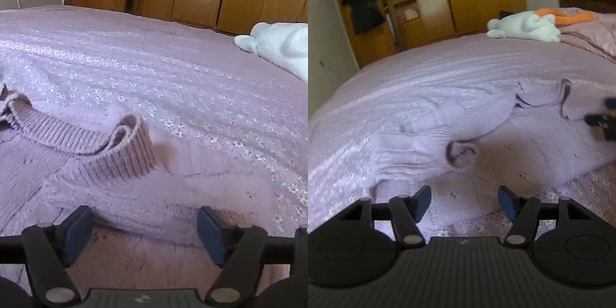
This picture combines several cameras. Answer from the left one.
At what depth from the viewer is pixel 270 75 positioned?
0.683 metres

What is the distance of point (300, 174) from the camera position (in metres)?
0.287

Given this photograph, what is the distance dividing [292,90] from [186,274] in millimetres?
593

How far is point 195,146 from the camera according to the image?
29.4cm

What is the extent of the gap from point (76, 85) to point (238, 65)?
473mm

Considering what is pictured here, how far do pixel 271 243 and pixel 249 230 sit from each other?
0.034ft

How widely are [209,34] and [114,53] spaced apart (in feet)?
2.632

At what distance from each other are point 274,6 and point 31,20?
2.203 meters

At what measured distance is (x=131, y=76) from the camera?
452 mm

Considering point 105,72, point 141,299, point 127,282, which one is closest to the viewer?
point 141,299

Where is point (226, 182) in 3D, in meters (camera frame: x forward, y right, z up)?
(0.206, 0.055, -0.022)

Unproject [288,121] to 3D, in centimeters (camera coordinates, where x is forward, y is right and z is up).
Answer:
(42.2, 22.3, 5.3)

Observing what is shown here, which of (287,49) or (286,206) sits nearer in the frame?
(286,206)

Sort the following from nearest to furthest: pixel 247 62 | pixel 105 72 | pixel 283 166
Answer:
pixel 283 166
pixel 105 72
pixel 247 62

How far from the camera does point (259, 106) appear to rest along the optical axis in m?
0.448

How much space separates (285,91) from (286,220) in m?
0.431

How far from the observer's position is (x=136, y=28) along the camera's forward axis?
2.928ft

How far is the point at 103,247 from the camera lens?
5.68 inches

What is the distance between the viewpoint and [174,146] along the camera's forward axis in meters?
0.283

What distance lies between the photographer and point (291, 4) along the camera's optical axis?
2.091 metres

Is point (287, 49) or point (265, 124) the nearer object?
point (265, 124)

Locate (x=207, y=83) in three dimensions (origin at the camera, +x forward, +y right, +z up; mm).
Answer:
(496, 100, 129)

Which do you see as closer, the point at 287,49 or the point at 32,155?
the point at 32,155
